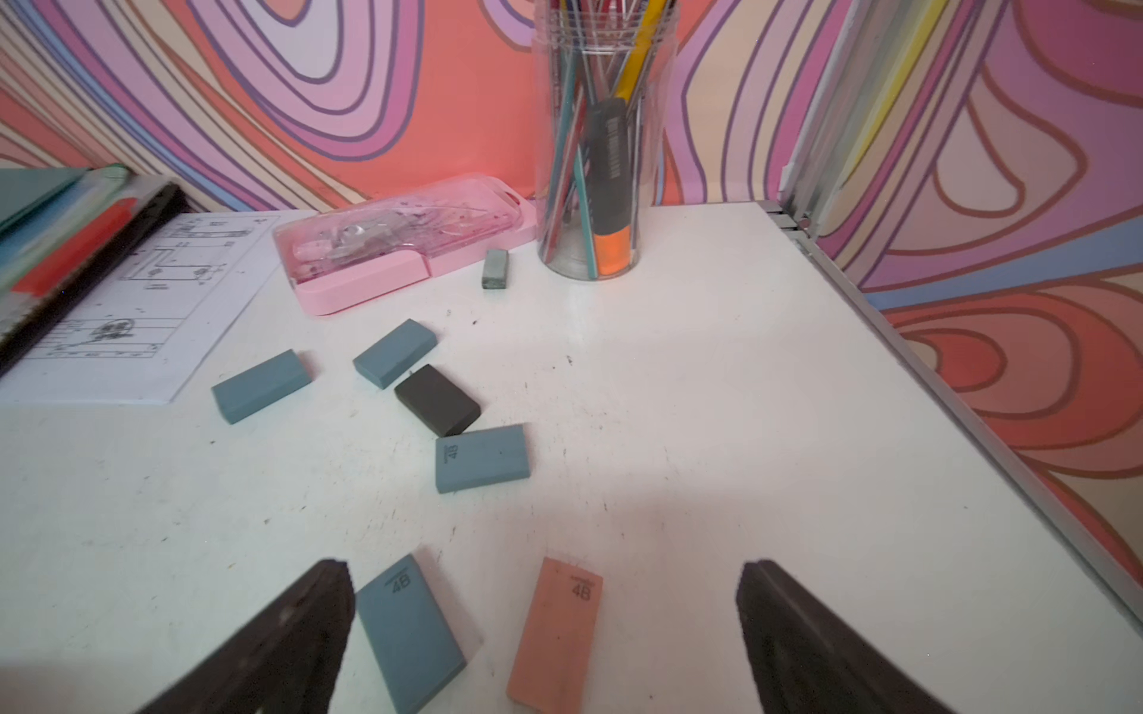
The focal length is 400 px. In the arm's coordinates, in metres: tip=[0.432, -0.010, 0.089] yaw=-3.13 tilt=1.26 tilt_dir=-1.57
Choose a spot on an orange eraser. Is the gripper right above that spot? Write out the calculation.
Orange eraser: at (558, 636)
Spot straight below the gripper: (555, 661)
Error right in the image ~ 0.000 m
Error up in the image ~ 0.008 m
Image right, in the arm's axes = (cos(yaw), sin(yaw)) = (cos(-3.13), sin(-3.13)) = (-1.000, -0.012)
Image up, in the arm's axes = (-sin(yaw), cos(yaw)) = (0.012, -1.000)
Move = error right * image right + error up * image up = 0.000 * (-1.000, -0.012) + 0.008 * (0.012, -1.000) = (0.000, -0.008) m
New position = tip + move = (0.432, -0.010) + (0.000, -0.008) = (0.432, -0.018) m
Distance to move = sqrt(0.000**2 + (-0.008)**2) = 0.008 m
Lined up (within 0.02 m)? 0.008 < 0.02, so yes
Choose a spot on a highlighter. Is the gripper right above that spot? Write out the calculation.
Highlighter: at (609, 166)
Spot straight below the gripper: (555, 661)
Error right in the image ~ 0.031 m
Error up in the image ~ 0.242 m
Image right, in the arm's axes = (cos(yaw), sin(yaw)) = (cos(-3.13), sin(-3.13)) = (-1.000, -0.012)
Image up, in the arm's axes = (-sin(yaw), cos(yaw)) = (0.012, -1.000)
Move = error right * image right + error up * image up = 0.031 * (-1.000, -0.012) + 0.242 * (0.012, -1.000) = (-0.028, -0.242) m
New position = tip + move = (0.432, -0.010) + (-0.028, -0.242) = (0.404, -0.252) m
Distance to move = sqrt((-0.028)**2 + (-0.242)**2) = 0.244 m
Lined up (within 0.02 m)? 0.244 >= 0.02, so no
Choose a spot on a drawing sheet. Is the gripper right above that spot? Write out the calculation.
Drawing sheet: at (123, 307)
Spot straight below the gripper: (555, 661)
Error right in the image ~ -0.310 m
Error up in the image ~ 0.191 m
Image right, in the arm's axes = (cos(yaw), sin(yaw)) = (cos(-3.13), sin(-3.13)) = (-1.000, -0.012)
Image up, in the arm's axes = (-sin(yaw), cos(yaw)) = (0.012, -1.000)
Move = error right * image right + error up * image up = -0.310 * (-1.000, -0.012) + 0.191 * (0.012, -1.000) = (0.312, -0.187) m
New position = tip + move = (0.432, -0.010) + (0.312, -0.187) = (0.744, -0.197) m
Distance to move = sqrt(0.312**2 + (-0.187)**2) = 0.364 m
Lined up (within 0.02 m)? 0.364 >= 0.02, so no
